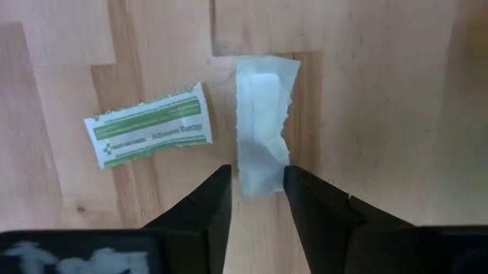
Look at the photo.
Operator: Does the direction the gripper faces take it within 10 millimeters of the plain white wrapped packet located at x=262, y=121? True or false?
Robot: false
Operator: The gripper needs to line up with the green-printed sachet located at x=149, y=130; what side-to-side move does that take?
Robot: Should be 5.1 centimeters to the left.
